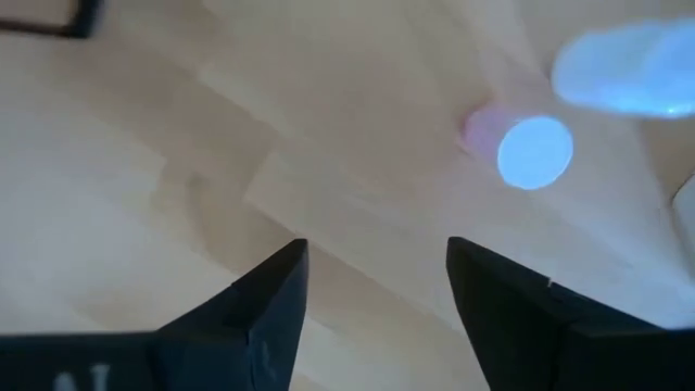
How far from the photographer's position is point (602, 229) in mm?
199

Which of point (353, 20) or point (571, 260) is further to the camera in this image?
point (571, 260)

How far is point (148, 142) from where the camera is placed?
206mm

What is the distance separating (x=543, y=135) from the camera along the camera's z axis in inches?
4.99

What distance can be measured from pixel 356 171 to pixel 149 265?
155 mm

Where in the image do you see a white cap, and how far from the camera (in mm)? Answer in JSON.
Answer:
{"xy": [534, 152], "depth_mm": 128}

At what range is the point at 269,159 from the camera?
20.3 cm

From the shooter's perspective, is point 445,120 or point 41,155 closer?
point 445,120

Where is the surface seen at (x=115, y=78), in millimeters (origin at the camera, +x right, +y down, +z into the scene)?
(-130, -64, 195)

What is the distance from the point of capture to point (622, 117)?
0.18 metres

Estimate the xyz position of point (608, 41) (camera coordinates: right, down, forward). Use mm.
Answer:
(108, -62, 144)

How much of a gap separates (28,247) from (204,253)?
12.6 cm

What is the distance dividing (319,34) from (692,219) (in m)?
0.22

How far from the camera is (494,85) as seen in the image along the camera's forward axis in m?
0.18

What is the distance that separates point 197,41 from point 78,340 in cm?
18.6

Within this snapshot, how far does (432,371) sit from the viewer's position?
0.24 metres

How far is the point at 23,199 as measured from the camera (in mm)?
226

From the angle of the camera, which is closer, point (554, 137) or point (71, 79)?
point (554, 137)
